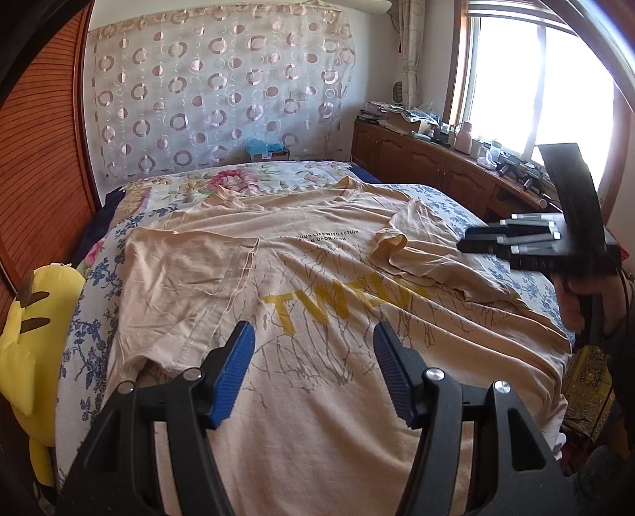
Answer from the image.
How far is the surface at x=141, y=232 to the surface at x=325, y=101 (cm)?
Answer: 207 centimeters
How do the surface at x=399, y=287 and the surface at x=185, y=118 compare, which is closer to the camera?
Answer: the surface at x=399, y=287
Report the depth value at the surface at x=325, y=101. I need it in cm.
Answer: 178 centimeters
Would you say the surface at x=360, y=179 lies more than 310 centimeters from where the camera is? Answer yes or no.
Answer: no
